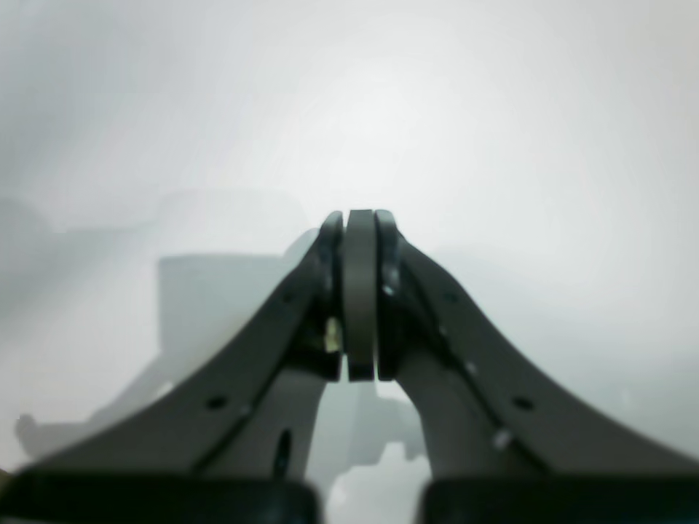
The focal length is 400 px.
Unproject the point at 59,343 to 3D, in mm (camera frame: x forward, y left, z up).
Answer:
(147, 98, -28)

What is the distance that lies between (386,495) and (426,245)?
11.0 cm

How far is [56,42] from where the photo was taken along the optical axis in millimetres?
128

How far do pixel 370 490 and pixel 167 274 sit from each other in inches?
4.73

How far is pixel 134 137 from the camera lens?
13.5 cm

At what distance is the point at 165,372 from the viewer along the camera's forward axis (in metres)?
0.152

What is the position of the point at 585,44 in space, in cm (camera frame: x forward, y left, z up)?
(13.6, -8.6, 8.0)

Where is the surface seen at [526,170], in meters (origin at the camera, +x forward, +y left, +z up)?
(0.145, -0.067, 0.035)

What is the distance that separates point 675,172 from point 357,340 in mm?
153

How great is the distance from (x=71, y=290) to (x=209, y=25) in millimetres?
98

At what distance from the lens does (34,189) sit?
13.6 centimetres

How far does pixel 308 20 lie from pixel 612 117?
0.383ft

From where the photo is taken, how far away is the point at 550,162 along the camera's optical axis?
145mm

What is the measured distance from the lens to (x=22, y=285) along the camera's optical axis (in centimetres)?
14.3

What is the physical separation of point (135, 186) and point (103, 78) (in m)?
0.033

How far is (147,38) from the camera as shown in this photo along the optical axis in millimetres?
129

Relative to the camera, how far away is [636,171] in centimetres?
14.8

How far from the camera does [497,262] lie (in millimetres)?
152
